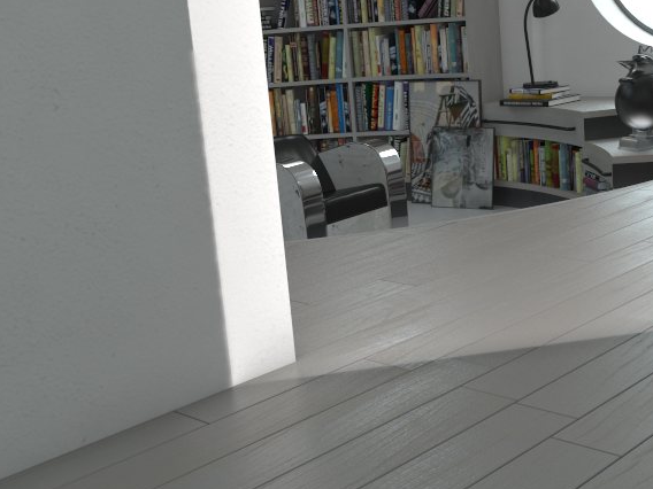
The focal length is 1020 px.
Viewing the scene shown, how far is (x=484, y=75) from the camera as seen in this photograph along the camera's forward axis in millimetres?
6885

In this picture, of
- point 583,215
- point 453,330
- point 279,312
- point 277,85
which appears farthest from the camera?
point 277,85

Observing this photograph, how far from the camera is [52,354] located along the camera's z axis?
1706mm

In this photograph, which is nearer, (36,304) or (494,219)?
(36,304)

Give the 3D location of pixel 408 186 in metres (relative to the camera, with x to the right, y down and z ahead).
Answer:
(0.59, -0.42, 7.31)

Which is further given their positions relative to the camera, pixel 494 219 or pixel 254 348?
pixel 494 219

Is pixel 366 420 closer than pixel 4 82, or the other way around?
pixel 4 82

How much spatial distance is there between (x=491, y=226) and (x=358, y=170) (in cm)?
261

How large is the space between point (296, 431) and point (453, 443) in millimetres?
277

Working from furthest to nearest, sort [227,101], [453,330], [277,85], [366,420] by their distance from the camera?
[277,85], [453,330], [227,101], [366,420]

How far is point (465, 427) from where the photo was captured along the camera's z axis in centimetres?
166

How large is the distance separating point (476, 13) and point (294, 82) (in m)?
1.42

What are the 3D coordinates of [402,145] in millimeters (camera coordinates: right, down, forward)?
(547, -711, 7254)

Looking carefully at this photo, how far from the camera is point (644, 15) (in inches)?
998

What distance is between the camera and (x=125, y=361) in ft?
5.91

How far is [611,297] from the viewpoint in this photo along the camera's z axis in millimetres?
2266

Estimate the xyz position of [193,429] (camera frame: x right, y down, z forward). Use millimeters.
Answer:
(-224, 316, 1780)

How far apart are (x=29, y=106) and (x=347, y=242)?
1539 mm

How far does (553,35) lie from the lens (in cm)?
680

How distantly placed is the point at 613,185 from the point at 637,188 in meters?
1.88

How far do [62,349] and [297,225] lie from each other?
342 centimetres

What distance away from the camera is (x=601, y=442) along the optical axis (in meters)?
1.55

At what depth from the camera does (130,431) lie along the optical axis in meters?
1.81
